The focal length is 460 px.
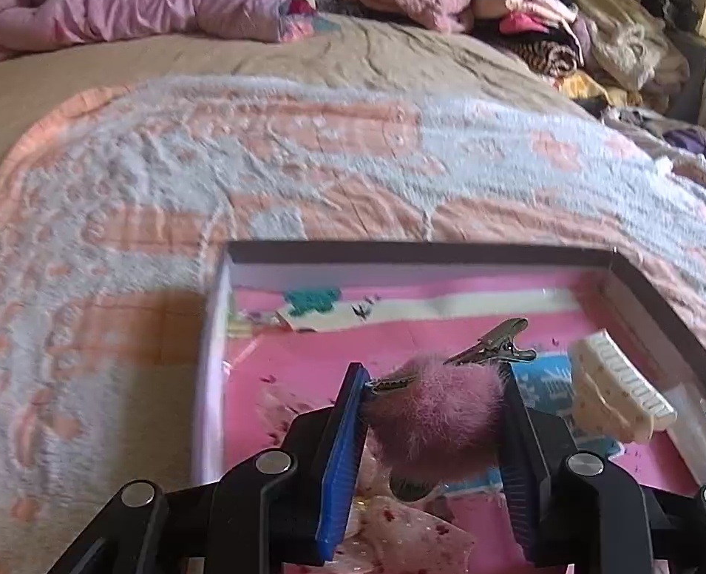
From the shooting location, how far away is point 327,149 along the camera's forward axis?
482mm

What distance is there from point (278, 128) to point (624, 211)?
16.86 inches

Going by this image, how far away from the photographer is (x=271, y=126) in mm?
513

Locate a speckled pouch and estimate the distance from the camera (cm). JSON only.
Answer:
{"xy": [406, 545], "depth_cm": 15.2}

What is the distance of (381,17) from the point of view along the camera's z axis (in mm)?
1424

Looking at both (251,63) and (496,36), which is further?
(496,36)

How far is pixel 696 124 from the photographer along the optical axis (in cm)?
137.3

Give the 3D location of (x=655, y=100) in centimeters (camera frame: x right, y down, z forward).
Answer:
(116.4, -73.6, 139.1)

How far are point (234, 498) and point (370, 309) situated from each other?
0.748ft

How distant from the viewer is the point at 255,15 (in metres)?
0.925

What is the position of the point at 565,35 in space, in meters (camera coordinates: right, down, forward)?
(0.731, -0.903, 1.318)

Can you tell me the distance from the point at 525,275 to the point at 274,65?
680 millimetres

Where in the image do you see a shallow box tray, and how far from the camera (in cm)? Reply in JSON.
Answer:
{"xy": [687, 338], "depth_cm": 25.2}

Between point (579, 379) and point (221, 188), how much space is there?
1.076 feet

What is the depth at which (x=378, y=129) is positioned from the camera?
54.6 cm

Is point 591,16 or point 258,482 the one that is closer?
point 258,482

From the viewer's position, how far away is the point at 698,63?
1.275 m

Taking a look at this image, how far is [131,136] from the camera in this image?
1.517 feet

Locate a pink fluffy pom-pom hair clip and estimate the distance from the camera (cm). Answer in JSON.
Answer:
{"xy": [443, 416], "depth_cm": 10.5}

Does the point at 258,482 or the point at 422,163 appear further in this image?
the point at 422,163
